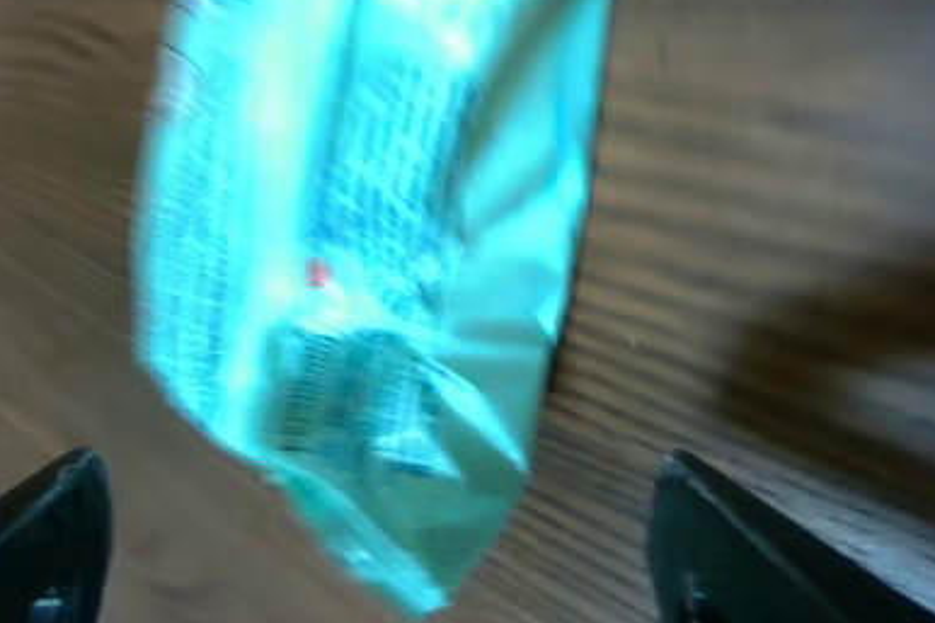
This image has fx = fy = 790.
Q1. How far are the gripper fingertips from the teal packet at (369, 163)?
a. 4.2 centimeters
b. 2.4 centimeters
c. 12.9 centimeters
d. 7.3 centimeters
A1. a

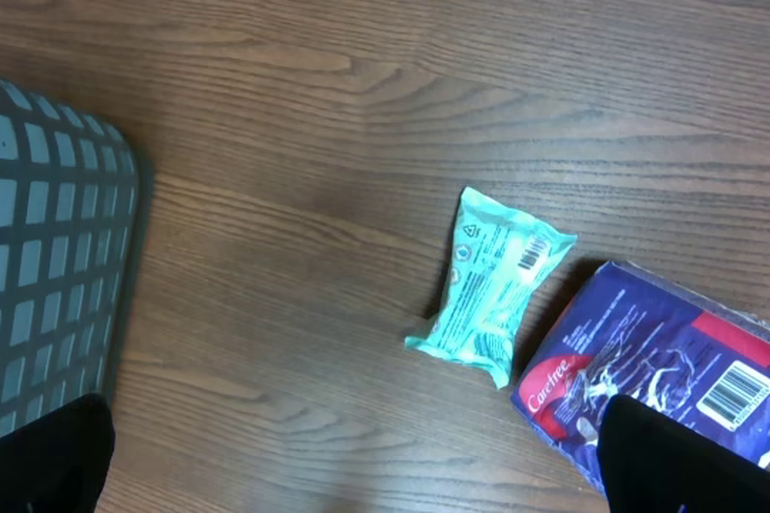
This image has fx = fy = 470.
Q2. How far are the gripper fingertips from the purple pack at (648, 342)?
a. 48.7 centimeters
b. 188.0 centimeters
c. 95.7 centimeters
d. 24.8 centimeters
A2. d

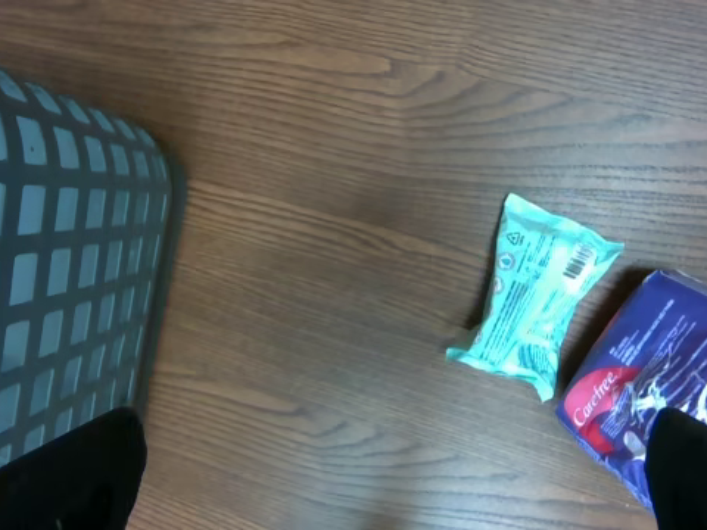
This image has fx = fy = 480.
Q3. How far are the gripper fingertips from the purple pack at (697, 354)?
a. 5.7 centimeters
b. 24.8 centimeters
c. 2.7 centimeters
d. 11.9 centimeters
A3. b

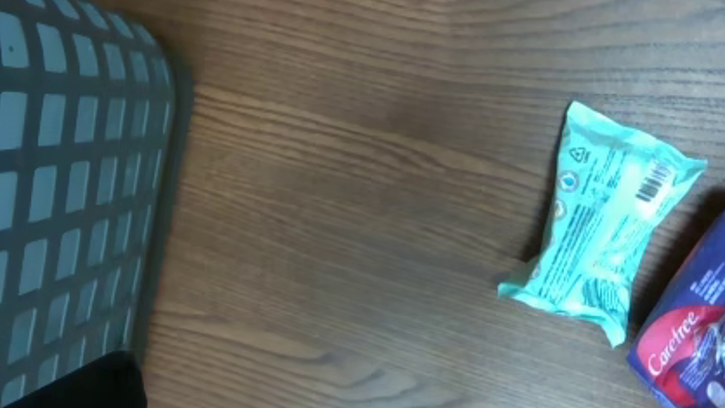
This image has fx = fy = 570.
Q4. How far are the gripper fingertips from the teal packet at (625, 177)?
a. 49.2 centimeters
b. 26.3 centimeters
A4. b

